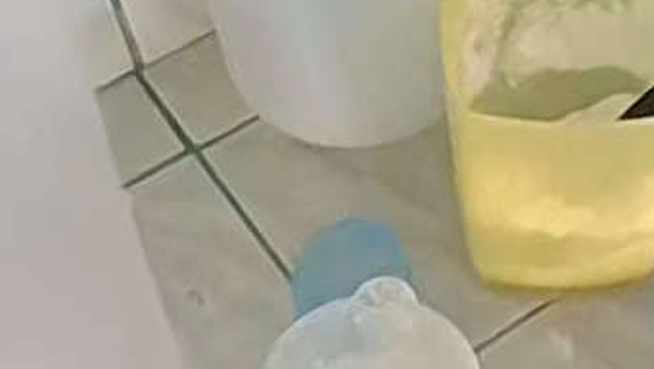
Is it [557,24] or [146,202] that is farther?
[146,202]

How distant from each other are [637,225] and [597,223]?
0.03 m

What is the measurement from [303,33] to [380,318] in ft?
0.53

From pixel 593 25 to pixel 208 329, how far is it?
0.25 metres

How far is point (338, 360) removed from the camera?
1.589 ft

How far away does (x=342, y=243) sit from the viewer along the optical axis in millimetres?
524

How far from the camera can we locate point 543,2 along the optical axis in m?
0.54

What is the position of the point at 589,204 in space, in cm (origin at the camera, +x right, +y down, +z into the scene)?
(11.5, 0.9, 47.6)

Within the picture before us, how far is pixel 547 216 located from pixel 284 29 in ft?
0.56

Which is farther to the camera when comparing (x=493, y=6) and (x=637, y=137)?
(x=493, y=6)

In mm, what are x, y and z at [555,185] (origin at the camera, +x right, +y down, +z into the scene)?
(98, 0, 469)

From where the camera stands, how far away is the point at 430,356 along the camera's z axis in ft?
1.56

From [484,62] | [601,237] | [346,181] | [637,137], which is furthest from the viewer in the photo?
[346,181]

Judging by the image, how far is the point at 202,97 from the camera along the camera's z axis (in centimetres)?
66.5

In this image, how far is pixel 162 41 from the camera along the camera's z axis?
2.209 feet

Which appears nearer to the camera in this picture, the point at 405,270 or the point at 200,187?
the point at 405,270

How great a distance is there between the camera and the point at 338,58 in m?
0.56

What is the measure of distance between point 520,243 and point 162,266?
198 millimetres

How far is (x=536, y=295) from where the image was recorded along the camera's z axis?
1.860ft

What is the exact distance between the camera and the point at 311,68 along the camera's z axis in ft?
1.88

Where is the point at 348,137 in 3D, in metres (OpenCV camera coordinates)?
(0.011, -0.025, 0.593)

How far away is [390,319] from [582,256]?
0.365ft

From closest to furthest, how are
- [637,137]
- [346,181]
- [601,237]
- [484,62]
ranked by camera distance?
[637,137]
[601,237]
[484,62]
[346,181]
